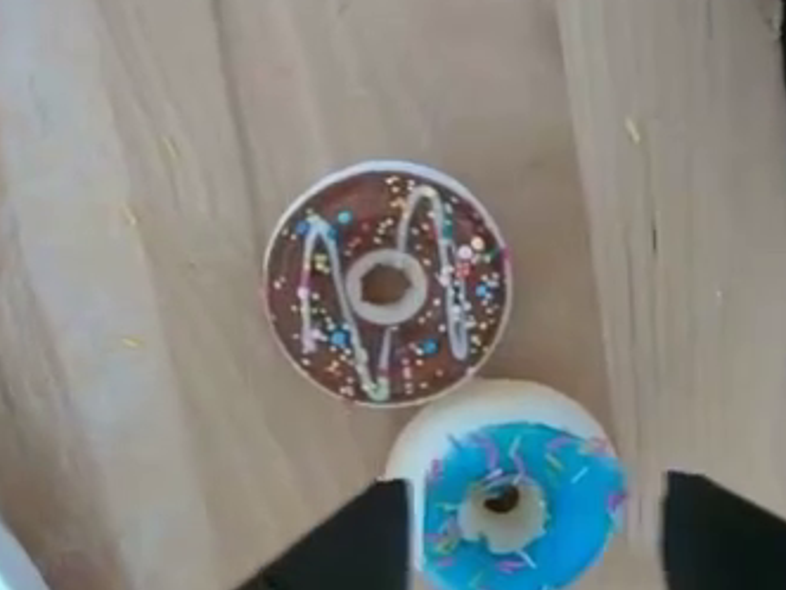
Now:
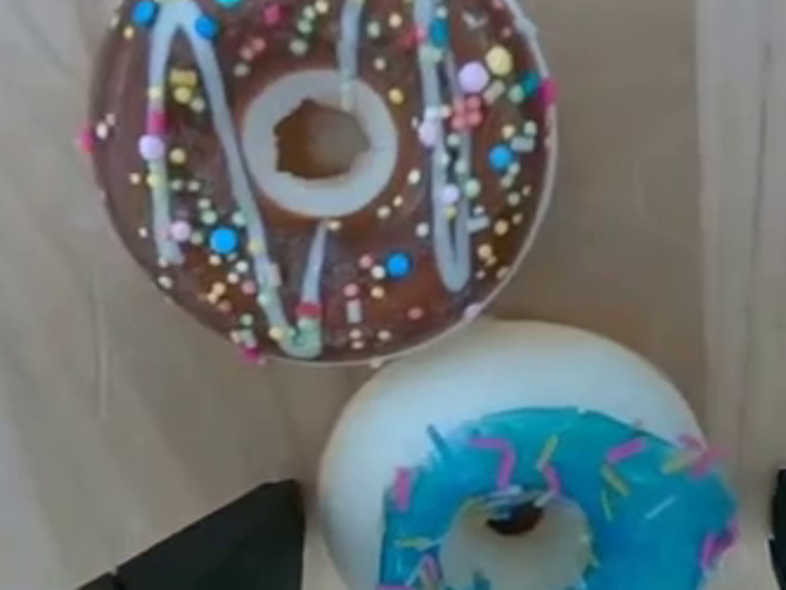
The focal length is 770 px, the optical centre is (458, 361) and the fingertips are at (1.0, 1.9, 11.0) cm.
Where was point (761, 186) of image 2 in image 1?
[632, 300]
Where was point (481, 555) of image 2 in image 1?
[483, 521]
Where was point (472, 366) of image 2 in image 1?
[471, 403]
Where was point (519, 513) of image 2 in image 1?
[505, 496]
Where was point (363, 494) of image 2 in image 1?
[413, 477]
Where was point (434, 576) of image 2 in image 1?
[455, 530]
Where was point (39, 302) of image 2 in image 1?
[217, 381]
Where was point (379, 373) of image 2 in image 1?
[421, 410]
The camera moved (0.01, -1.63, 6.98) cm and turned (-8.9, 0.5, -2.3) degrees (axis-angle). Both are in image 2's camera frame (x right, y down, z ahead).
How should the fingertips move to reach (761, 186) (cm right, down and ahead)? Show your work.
Same point in image 1: (632, 300)
Lens distortion: small
Corrected for the turn = (632, 300) rotated by (8.9, -0.5, 2.3) degrees = (634, 185)
Parallax in x = 634 - 761 = -127 px
Pixels from centre = 634 - 458 = 176 px
Depth = (focal length * move right - pixels from centre * move ahead) / parallax = (770 * 0.01 - 176 * 6.98) / (-127) = (7.7 - 1228.48) / (-127) = -1220.78 / (-127) = 9.6 cm
Right of the camera = (x - centre x) * depth / focal length = (761 - 458) * 9.6 / 770 = 3.8 cm
Down from the camera = (y - centre y) * depth / focal length = (186 - 361) * 9.6 / 770 = -2.2 cm
From the fingertips = (right, down, depth) - fingertips = (3.8, -2.2, 9.6) - (1.0, 1.9, 11.0) = (2.8, -4.1, -1.4) cm
If I closed now, would that point be between the fingertips? no
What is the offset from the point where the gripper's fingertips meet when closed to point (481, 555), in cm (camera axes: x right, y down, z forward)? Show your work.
Same point in image 1: (483, 521)
Lens distortion: small
Corrected for the turn = (483, 521) rotated by (8.9, -0.5, 2.3) degrees = (472, 400)
Parallax in y = 400 - 555 = -155 px
Pixels from centre = 400 - 361 = 39 px
Depth = (focal length * move down - pixels from centre * move ahead) / parallax = (770 * (-1.63) - 39 * 6.98) / (-155) = (-1255.1 - 272.22) / (-155) = -1527.32 / (-155) = 9.9 cm
Right of the camera = (x - centre x) * depth / focal length = (481 - 458) * 9.9 / 770 = 0.3 cm
Down from the camera = (y - centre y) * depth / focal length = (555 - 361) * 9.9 / 770 = 2.5 cm
From the fingertips = (right, down, depth) - fingertips = (0.3, 2.5, 9.9) - (1.0, 1.9, 11.0) = (-0.7, 0.6, -1.1) cm
If I closed now, would that point be between the fingertips? yes
